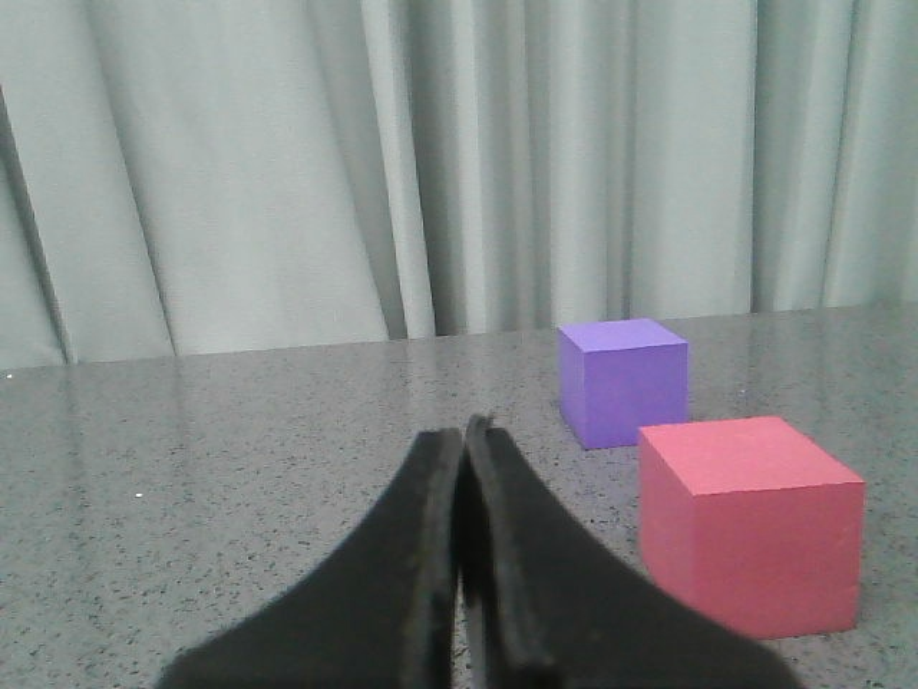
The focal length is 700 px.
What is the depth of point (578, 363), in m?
0.408
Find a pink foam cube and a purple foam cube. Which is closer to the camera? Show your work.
Pink foam cube: pixel (749, 524), depth ≈ 23.9 cm
Purple foam cube: pixel (624, 379), depth ≈ 39.9 cm
Compare the depths: 23.9 < 39.9
Closer: pink foam cube
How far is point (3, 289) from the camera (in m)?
0.629
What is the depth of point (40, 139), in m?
0.599
